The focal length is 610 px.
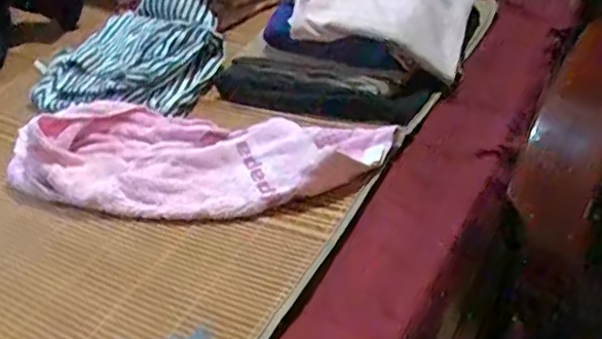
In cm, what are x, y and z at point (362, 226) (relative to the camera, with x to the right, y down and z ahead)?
(6.4, 6.0, 63.8)

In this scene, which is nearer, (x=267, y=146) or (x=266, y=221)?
(x=266, y=221)

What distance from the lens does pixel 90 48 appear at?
923mm

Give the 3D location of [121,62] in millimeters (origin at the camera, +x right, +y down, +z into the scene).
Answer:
(-261, -156, 888)

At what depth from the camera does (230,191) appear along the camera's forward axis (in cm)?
67.6

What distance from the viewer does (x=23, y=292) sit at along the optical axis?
0.61 metres

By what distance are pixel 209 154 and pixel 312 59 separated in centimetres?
18.4

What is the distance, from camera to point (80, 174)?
2.329 feet

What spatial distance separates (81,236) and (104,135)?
0.16 m

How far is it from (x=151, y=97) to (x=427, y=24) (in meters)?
0.38

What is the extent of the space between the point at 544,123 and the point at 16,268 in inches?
21.49

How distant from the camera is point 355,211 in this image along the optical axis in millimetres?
635

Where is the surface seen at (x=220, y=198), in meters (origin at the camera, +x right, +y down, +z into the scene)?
(-0.089, 0.032, 0.670)

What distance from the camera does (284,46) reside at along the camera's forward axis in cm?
80.2

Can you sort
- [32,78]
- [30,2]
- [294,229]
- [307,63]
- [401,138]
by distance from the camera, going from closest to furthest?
[294,229], [401,138], [307,63], [32,78], [30,2]

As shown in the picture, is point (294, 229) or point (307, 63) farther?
point (307, 63)

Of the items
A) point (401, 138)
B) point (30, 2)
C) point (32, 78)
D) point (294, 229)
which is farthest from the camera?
point (30, 2)

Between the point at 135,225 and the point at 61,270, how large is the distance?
8.6cm

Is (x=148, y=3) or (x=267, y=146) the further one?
(x=148, y=3)

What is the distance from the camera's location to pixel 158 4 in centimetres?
97.4

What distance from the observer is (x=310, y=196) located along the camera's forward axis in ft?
2.09

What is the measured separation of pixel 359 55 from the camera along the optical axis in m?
0.77

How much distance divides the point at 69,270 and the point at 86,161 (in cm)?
14.9
